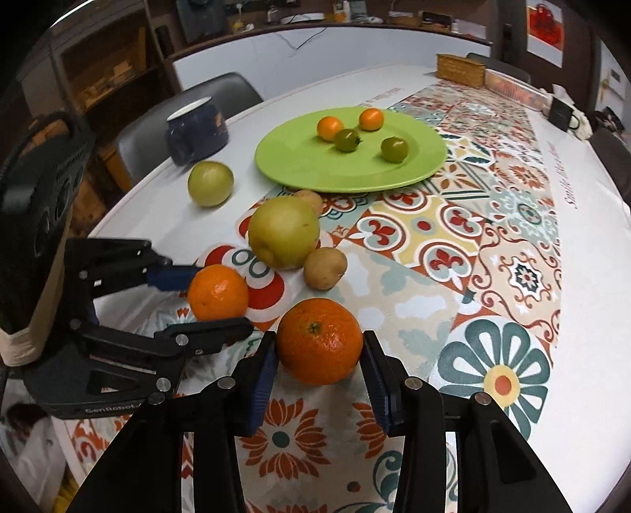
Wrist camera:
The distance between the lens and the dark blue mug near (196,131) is 10.8 in.
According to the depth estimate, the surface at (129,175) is 13.3 in from the camera.
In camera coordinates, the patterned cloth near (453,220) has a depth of 7.2 in.
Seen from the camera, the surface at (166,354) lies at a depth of 3.6 in.
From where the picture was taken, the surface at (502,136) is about 10.9 in away.
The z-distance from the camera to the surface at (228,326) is 5.0 in.
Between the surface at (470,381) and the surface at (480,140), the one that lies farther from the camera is the surface at (480,140).
